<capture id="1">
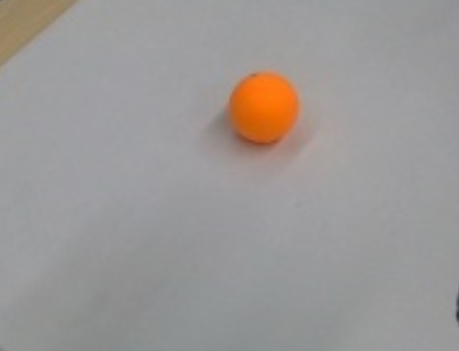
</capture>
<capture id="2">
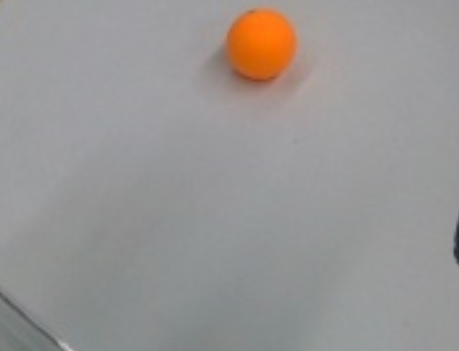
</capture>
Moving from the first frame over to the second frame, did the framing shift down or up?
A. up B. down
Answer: B. down
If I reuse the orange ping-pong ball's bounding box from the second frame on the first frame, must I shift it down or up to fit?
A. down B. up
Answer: A. down
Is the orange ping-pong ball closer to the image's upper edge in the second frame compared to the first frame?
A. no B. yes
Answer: B. yes
